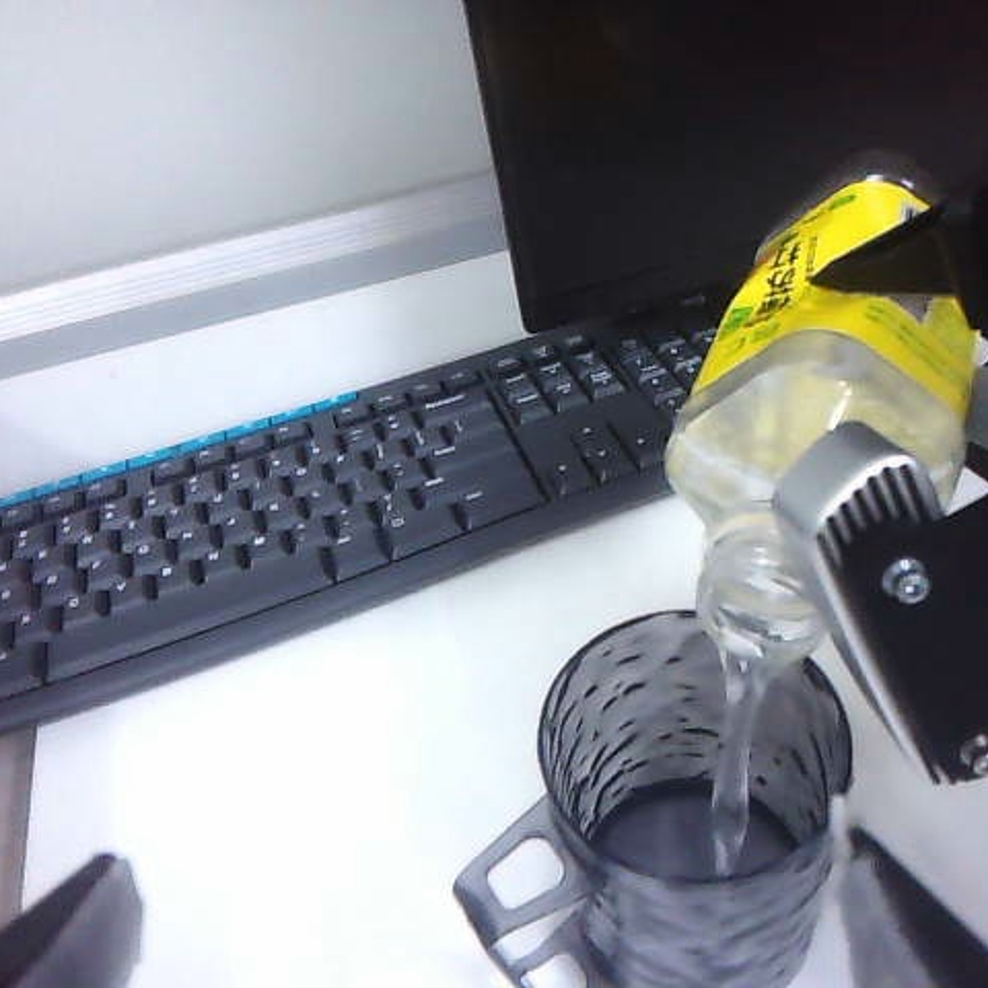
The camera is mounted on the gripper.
Question: If the robot collected items in top-down order as shown in the photo, which of the cup at pixel <647, 914> or the black monitor at pixel <661, 128> would be collected earlier?
Answer: the black monitor

Question: If both were identical tools, which would look smaller to this wrist camera, the black monitor at pixel <661, 128> or the cup at pixel <647, 914>?
Answer: the black monitor

Question: If the camera rolled a full turn around its lens axis, which side of the image would the black keyboard at pixel <56, 597> be on, right or left?
Answer: left

Question: Would it be wrong to say the cup at pixel <647, 914> is in the right half of the picture?
Answer: no

Question: Which vertical edge of the frame is the closest one to the black keyboard at pixel <56, 597>, left or right?
Answer: left

